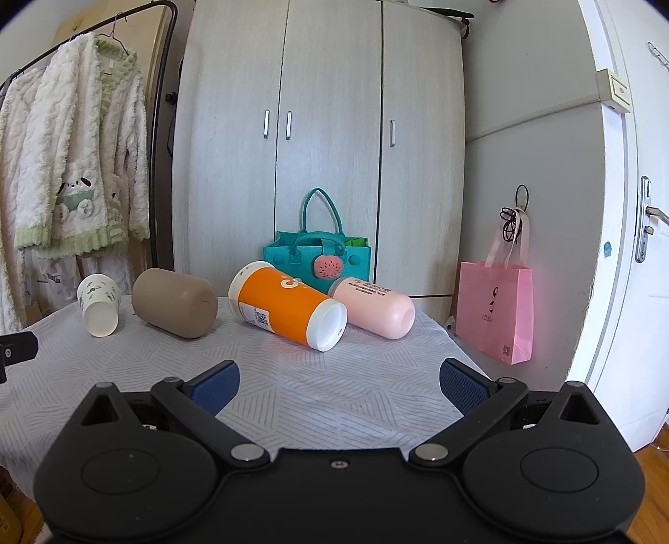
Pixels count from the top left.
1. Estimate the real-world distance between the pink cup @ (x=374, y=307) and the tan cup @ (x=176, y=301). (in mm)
Somewhere around 240 mm.
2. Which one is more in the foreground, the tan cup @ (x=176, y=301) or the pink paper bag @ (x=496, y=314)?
The tan cup, by the look of it.
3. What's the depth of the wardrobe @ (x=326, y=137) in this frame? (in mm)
The wardrobe @ (x=326, y=137) sits about 944 mm away.
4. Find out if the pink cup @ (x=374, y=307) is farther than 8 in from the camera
yes
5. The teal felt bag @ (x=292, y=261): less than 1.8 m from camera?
yes
